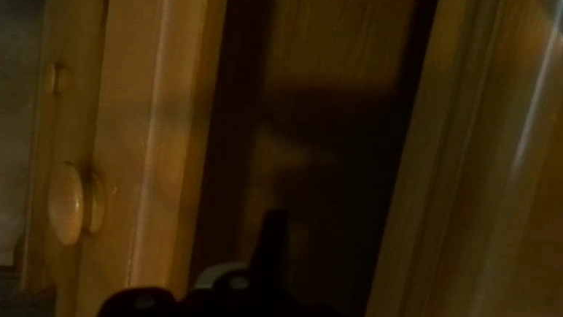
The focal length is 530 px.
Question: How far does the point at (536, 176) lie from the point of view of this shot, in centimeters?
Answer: The point at (536, 176) sits about 21.0 cm away.

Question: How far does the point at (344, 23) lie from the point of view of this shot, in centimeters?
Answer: The point at (344, 23) sits about 38.8 cm away.

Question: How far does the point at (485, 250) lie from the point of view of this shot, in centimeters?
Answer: The point at (485, 250) sits about 22.0 cm away.

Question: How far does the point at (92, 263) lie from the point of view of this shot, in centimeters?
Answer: The point at (92, 263) sits about 29.9 cm away.

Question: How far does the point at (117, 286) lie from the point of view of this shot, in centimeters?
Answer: The point at (117, 286) sits about 27.1 cm away.

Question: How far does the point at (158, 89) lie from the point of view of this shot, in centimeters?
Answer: The point at (158, 89) sits about 24.1 cm away.

